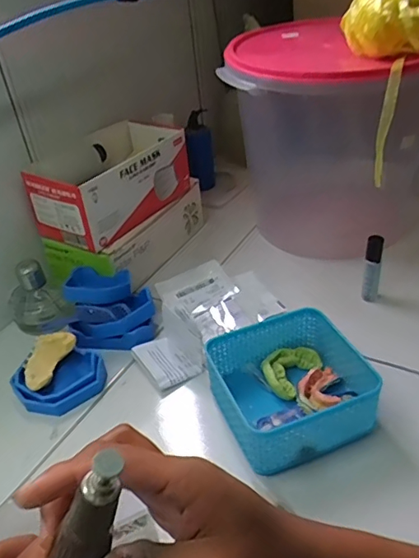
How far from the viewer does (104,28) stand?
2.608 feet

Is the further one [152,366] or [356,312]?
[356,312]

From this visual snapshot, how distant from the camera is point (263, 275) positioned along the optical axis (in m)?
0.768

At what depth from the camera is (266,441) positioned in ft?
1.383

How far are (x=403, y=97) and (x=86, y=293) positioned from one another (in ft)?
1.478

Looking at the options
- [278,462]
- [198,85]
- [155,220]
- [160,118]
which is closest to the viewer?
[278,462]

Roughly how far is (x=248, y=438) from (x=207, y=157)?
57.7cm

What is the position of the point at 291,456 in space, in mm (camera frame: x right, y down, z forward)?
(72, 155, 437)

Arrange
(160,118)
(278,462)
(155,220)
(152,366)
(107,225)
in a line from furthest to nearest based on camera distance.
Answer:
(160,118), (155,220), (107,225), (152,366), (278,462)

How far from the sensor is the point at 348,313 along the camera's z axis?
0.665 m

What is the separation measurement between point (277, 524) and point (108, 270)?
42.9 cm

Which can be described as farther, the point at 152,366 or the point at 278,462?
the point at 152,366

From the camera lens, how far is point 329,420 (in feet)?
1.414

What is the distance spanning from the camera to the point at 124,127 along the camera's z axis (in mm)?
743

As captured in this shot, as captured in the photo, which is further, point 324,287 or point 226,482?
point 324,287

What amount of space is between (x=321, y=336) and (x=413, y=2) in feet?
1.156

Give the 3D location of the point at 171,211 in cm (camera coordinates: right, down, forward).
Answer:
(-5.2, -9.2, 72.4)

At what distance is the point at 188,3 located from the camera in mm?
855

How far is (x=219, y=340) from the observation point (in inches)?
20.14

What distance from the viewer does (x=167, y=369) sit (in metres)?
0.557

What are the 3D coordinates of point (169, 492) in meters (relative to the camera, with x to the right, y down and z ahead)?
(-0.019, 0.102, 0.239)

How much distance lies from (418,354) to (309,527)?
0.429 meters

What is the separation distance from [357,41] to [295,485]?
475 millimetres
